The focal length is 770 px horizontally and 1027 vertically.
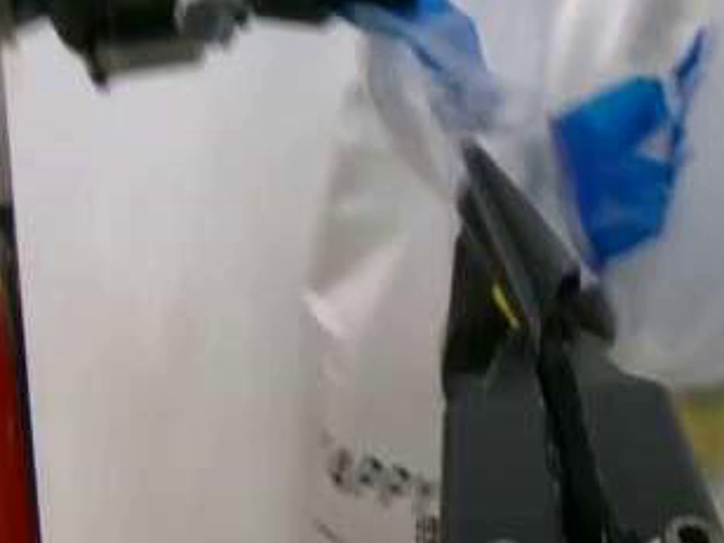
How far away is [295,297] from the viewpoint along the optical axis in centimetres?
58.6

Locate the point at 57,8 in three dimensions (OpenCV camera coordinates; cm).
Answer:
(-9.0, -5.8, 24.8)

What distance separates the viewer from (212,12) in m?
0.251

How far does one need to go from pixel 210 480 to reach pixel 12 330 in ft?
1.347

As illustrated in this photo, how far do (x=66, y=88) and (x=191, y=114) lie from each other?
218 millimetres

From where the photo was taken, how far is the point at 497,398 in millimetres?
119

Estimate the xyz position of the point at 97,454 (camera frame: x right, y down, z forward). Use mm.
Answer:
(-267, 142, 809)

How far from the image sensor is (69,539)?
0.869 m

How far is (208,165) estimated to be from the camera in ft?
2.154

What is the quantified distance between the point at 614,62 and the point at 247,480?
397mm

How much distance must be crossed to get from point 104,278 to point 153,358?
0.101m

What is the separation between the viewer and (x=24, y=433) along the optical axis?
0.966 meters

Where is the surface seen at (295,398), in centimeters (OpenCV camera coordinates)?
(-4.9, 7.3, 58.6)

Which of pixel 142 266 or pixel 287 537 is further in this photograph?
pixel 142 266

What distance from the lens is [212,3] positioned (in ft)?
0.813

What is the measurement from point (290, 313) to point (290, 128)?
10.3 centimetres

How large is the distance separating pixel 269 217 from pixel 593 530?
0.517m

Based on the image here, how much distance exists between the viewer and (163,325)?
2.337 feet

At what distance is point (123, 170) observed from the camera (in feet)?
2.464
